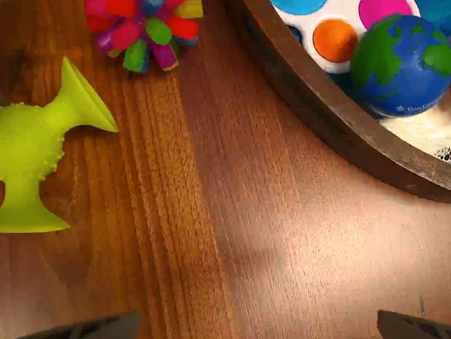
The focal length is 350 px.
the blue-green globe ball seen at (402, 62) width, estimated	6 cm.
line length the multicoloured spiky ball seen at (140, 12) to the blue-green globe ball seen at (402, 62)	16 cm.
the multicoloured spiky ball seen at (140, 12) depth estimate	20 cm.
